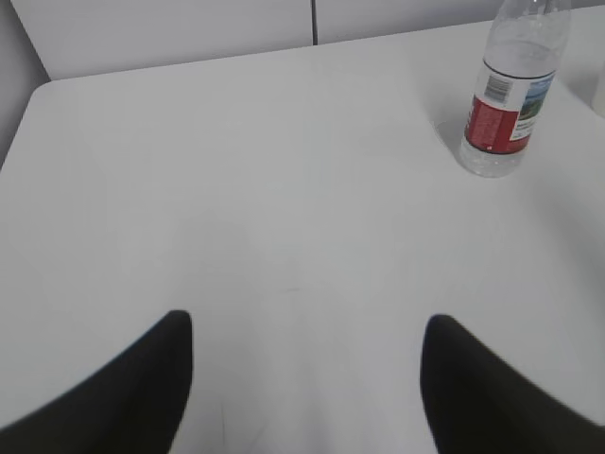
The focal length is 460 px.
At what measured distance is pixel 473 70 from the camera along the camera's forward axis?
1.692ft

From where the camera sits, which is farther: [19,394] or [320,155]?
[320,155]

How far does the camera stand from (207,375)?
0.348 ft

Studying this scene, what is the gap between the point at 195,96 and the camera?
1.719ft

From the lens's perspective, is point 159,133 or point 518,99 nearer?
point 518,99

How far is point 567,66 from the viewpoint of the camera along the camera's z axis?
1.660 ft

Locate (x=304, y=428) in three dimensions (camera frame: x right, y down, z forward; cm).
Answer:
(0.0, 12.6, 27.3)

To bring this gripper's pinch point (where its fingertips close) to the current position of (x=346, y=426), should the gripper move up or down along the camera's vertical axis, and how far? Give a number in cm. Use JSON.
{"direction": "down", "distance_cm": 9.1}

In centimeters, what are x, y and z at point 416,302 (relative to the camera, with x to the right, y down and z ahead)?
(7.7, 6.2, 32.4)

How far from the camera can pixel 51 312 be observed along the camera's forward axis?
1.115 ft

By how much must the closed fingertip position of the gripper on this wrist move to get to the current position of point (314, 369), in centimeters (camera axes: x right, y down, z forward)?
(0.4, 6.7, 17.7)

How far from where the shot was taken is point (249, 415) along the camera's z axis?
280 mm

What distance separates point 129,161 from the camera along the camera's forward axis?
17.83 inches

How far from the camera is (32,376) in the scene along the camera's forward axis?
0.307 metres

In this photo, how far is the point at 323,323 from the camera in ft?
1.044

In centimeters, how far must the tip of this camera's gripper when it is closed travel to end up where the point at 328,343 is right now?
19.5

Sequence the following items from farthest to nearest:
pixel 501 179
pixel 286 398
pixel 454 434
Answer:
1. pixel 501 179
2. pixel 286 398
3. pixel 454 434

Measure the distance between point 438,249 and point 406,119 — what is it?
16.5 cm

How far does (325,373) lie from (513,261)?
6.31 inches

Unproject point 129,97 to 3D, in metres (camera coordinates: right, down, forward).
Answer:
(-0.199, -0.132, 0.531)

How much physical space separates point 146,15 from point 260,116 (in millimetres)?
198

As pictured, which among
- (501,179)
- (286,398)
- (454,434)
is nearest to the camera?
(454,434)

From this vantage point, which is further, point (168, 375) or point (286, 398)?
point (286, 398)

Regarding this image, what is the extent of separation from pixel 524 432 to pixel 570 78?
0.515 m

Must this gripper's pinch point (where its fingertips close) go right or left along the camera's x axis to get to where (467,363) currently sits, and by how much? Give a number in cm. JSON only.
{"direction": "right", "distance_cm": 3.0}

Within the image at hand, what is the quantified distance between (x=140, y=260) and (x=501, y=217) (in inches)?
11.31

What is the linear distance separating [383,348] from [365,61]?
36.2 centimetres
